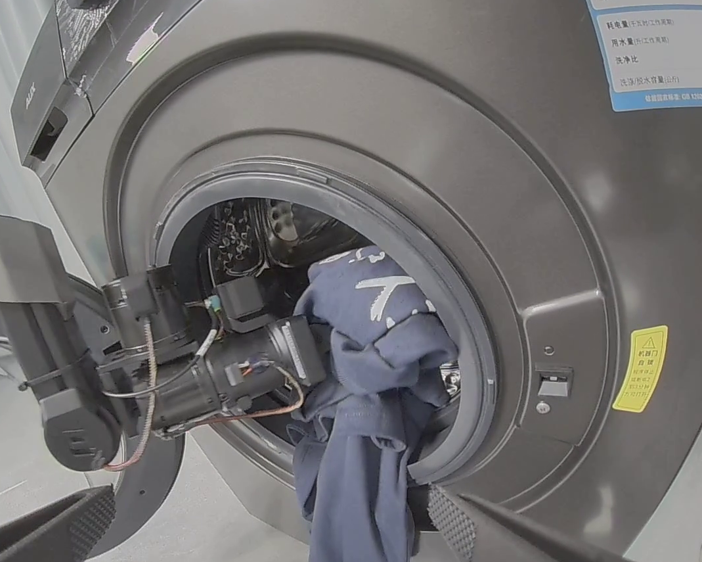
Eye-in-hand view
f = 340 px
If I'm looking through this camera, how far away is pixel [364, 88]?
Estimated at 152 millimeters.

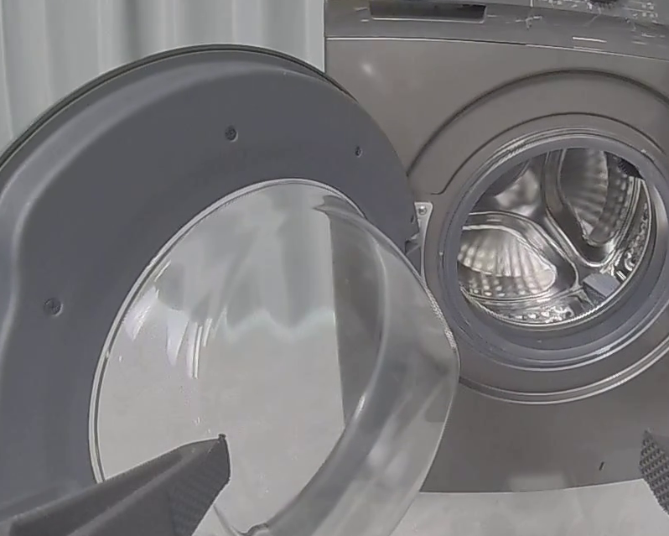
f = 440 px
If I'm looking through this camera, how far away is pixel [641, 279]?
Estimated at 512 millimeters.

